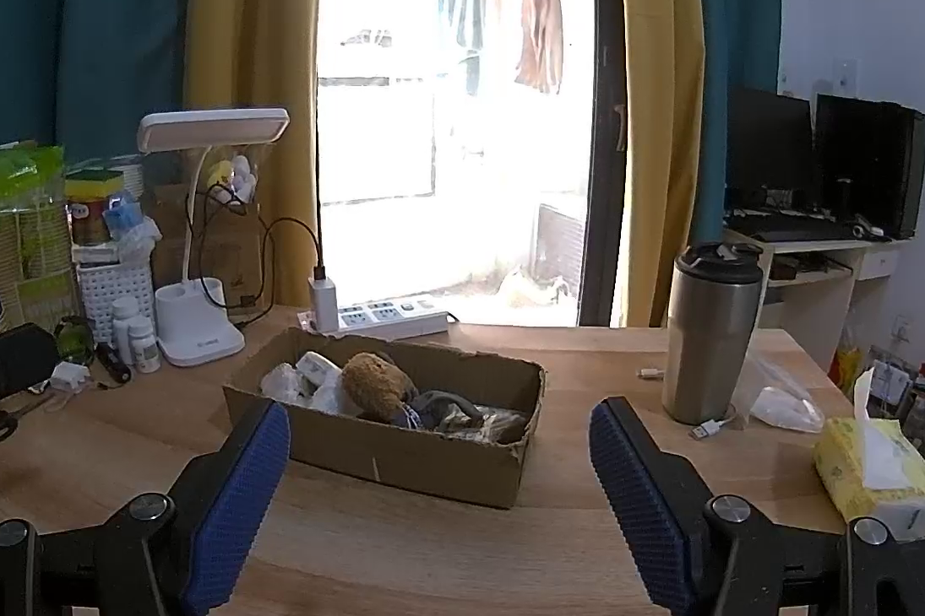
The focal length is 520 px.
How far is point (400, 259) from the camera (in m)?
2.050
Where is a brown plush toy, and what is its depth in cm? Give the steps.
Position in the image: (378, 388)
Opposite edges: (346, 363), (403, 406)
Span in the image = √((403 − 346)² + (406 − 363)²) = 71 px
Real span ≈ 5.6 cm
Distance from the camera = focal length × real span / span in the image = 520 × 5.6 / 71 = 41.0 cm
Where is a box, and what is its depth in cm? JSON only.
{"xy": [434, 464], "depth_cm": 36.0}
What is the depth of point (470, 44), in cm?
163.1
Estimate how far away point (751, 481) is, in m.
0.358
